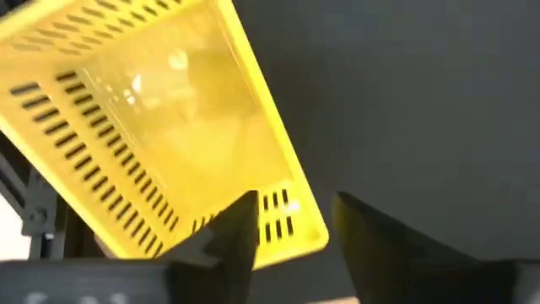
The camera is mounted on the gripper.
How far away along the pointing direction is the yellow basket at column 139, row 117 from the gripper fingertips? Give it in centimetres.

7

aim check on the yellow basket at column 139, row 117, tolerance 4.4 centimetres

Nope

